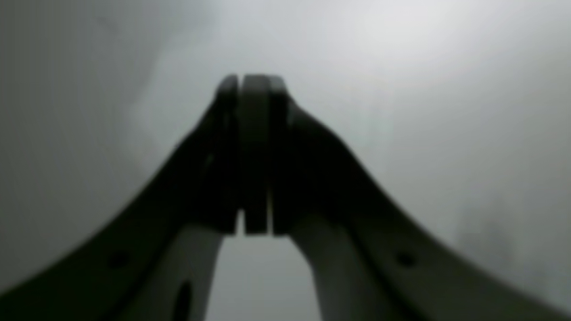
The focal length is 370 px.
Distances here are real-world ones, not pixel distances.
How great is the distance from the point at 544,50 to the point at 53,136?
434mm

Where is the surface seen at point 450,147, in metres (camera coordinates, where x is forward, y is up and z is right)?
(0.316, 0.011, 0.136)

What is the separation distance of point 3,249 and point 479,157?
1.133 feet

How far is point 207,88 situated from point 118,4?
6.6 cm

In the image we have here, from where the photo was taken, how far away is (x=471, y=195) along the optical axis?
0.33 m

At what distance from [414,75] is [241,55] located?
0.482ft

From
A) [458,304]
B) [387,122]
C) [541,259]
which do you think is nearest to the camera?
[458,304]

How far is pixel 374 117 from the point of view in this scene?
277 millimetres

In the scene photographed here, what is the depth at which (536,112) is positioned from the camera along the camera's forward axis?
370 mm

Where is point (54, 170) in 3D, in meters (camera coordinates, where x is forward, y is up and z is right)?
(0.179, -0.005, -0.115)

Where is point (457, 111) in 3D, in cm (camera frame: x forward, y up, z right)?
(32.0, 4.2, 14.5)

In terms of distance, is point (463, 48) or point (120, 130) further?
point (463, 48)

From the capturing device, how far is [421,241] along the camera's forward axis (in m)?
0.06

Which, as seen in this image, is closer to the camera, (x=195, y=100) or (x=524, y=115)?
(x=195, y=100)

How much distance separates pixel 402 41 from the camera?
0.949 ft

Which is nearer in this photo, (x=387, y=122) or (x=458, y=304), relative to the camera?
(x=458, y=304)

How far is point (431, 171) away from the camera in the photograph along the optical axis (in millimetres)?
306

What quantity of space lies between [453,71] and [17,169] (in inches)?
12.49

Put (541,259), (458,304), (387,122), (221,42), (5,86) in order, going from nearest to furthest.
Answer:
(458,304) → (5,86) → (221,42) → (387,122) → (541,259)

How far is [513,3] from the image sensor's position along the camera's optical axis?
0.35m

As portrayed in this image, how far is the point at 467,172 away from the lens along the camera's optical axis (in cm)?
32.6

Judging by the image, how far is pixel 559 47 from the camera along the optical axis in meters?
0.39

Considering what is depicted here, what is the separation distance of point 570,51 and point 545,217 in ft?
0.58
